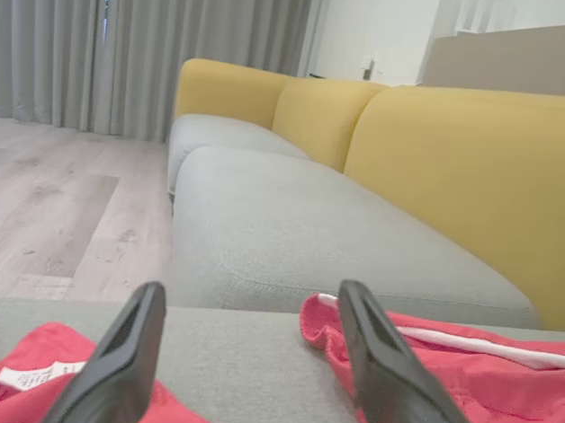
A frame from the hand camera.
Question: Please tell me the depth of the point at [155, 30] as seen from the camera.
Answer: 3.34m

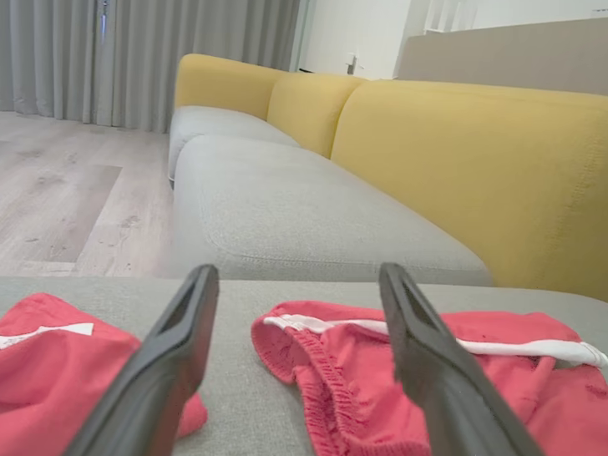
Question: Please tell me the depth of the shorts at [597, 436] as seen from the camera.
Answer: 0.26m

